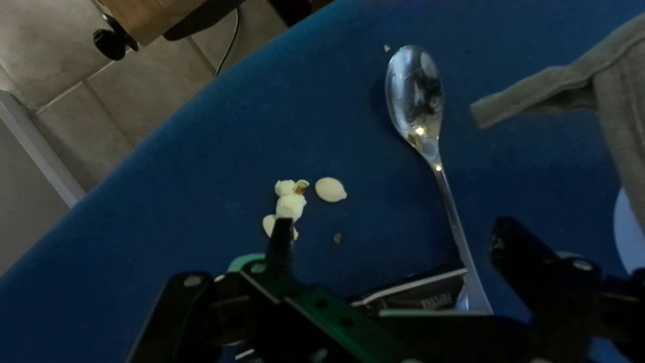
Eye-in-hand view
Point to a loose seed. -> (330,189)
